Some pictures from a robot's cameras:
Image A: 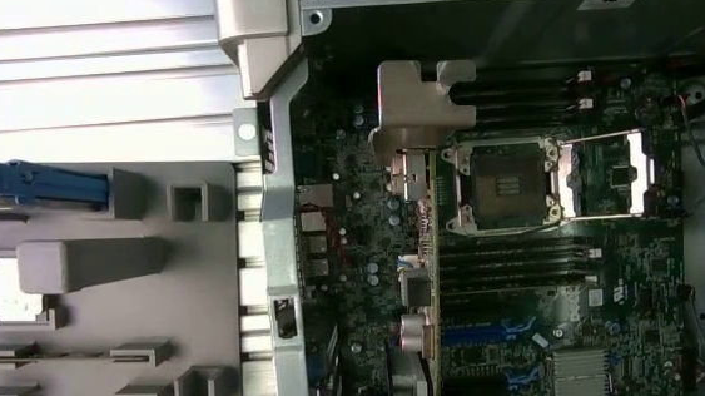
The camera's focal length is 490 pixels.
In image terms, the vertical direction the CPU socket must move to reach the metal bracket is up.
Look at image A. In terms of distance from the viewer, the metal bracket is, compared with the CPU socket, closer.
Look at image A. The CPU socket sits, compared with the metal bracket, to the right in the photo.
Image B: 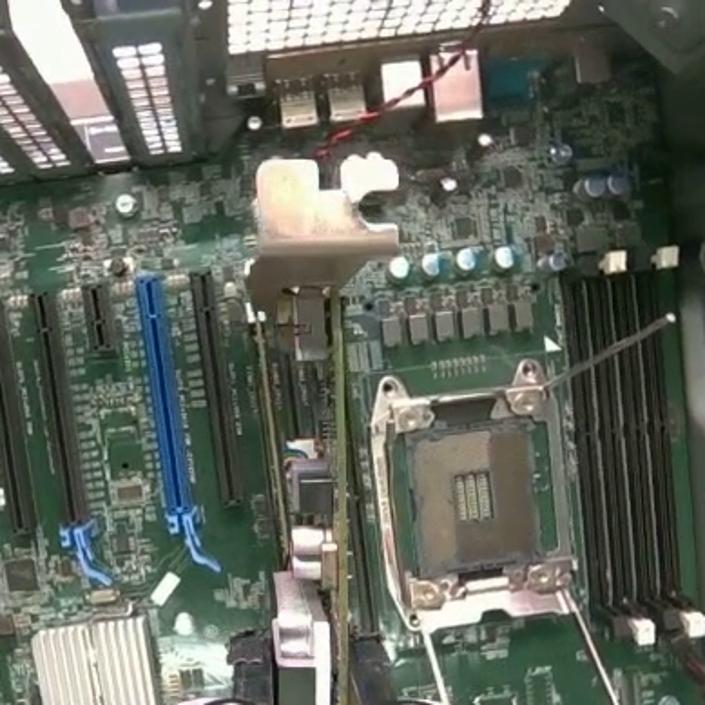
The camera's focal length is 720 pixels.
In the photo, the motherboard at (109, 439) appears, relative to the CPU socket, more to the left.
